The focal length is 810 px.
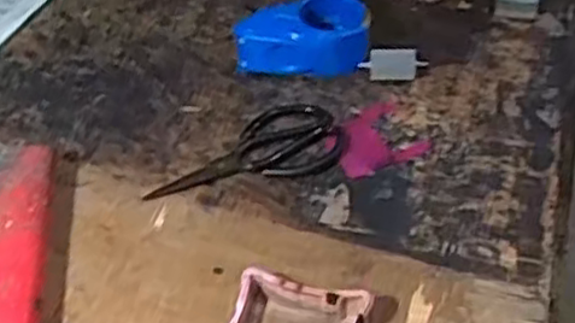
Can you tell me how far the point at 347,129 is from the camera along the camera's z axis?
2.922 ft

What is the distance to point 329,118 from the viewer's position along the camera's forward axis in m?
0.90

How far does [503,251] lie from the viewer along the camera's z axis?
77.7 centimetres

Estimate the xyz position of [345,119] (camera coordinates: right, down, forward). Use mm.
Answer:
(64, -46, 902)

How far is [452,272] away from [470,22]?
0.38 meters

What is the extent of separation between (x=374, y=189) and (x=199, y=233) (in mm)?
185

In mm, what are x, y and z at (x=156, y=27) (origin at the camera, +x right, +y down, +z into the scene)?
(-165, -169, 1019)

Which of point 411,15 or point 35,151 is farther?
point 411,15

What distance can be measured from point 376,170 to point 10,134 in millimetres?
410

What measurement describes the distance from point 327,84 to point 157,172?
0.22 m

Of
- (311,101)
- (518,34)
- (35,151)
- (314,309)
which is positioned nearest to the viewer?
(314,309)

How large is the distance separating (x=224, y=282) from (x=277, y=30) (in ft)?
1.03

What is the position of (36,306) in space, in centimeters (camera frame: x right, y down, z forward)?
(-21.9, 12.7, 70.8)

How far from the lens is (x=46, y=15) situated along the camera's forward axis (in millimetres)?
1048

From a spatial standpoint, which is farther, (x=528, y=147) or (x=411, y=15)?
(x=411, y=15)

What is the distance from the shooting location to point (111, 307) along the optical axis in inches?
29.95

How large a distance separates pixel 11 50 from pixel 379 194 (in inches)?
19.55

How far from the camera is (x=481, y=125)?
0.88 metres

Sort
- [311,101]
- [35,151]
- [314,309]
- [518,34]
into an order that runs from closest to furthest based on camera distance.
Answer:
[314,309], [35,151], [311,101], [518,34]

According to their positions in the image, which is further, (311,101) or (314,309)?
(311,101)

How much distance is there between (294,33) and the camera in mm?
920

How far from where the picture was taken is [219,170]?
86.1cm

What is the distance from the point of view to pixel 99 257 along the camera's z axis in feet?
2.60
